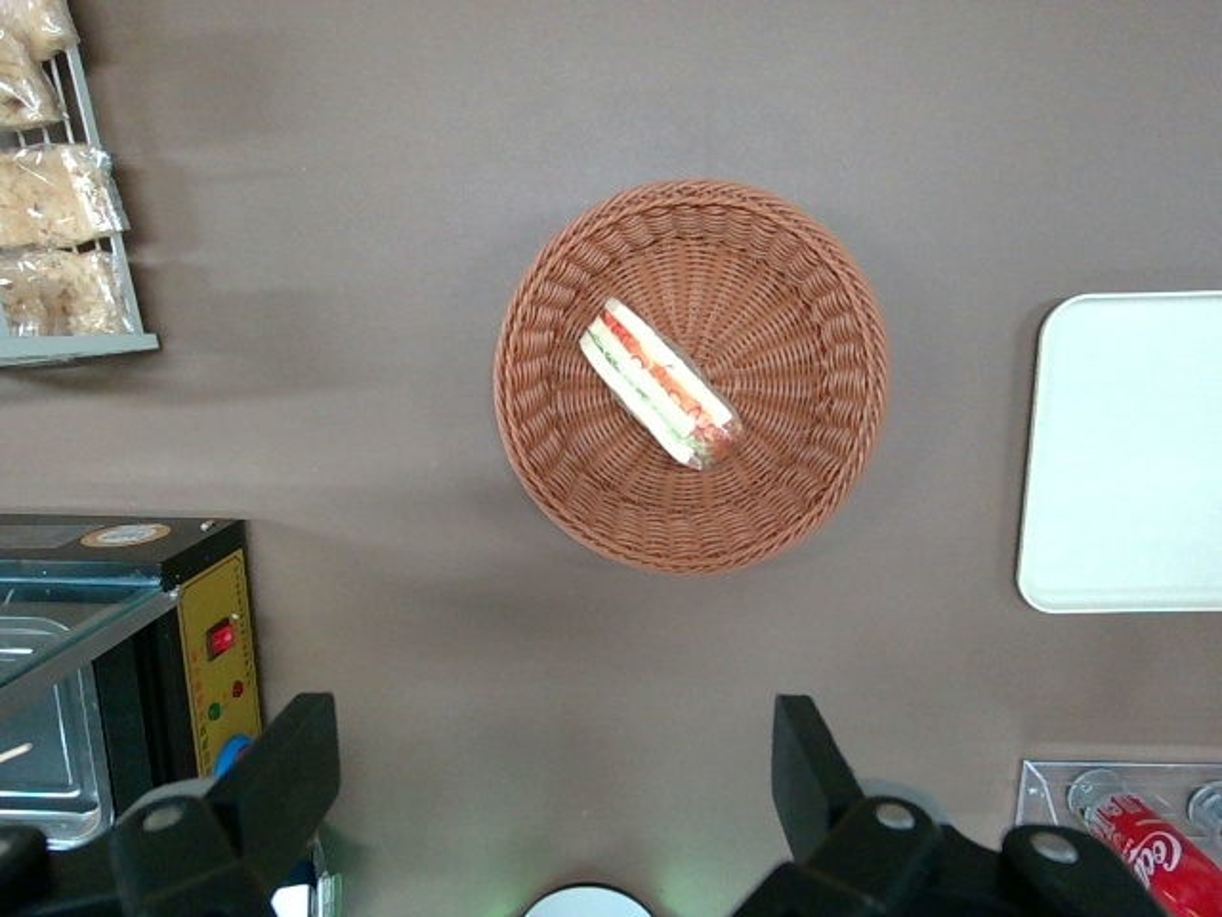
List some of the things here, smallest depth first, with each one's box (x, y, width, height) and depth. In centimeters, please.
black yellow toaster oven: [0, 514, 262, 334], 51.3 cm
packaged bread: [579, 298, 164, 172], 51.8 cm
red soda can: [1067, 768, 155, 149], 55.2 cm
packaged bread: [0, 143, 126, 105], 56.8 cm
gray wire rack: [0, 46, 158, 321], 57.0 cm
packaged bread: [0, 250, 134, 86], 57.7 cm
brown wicker basket: [495, 180, 393, 393], 58.3 cm
white tray: [1018, 292, 204, 321], 61.7 cm

